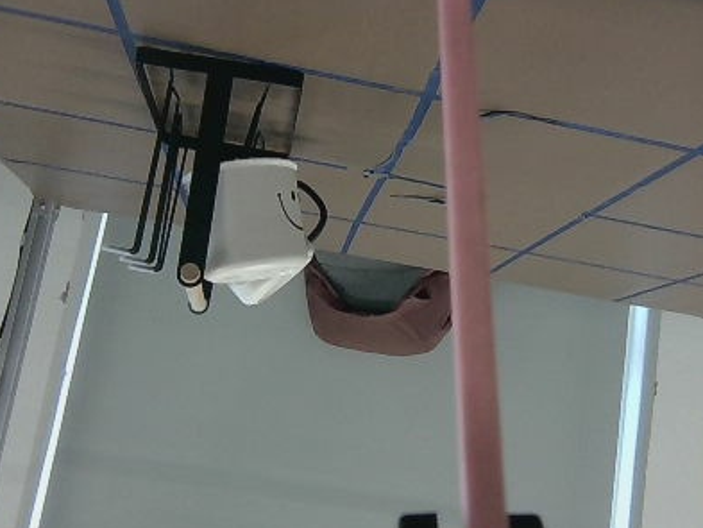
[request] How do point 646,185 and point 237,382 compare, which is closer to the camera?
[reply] point 646,185
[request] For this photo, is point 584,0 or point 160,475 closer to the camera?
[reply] point 584,0
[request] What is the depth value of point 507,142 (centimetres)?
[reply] 74.5 centimetres
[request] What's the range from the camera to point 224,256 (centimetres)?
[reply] 65.5 centimetres
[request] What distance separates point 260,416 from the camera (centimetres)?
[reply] 246.9 centimetres
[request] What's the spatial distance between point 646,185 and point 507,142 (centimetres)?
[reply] 16.0 centimetres
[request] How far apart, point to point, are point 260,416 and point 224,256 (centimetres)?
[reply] 187.7 centimetres
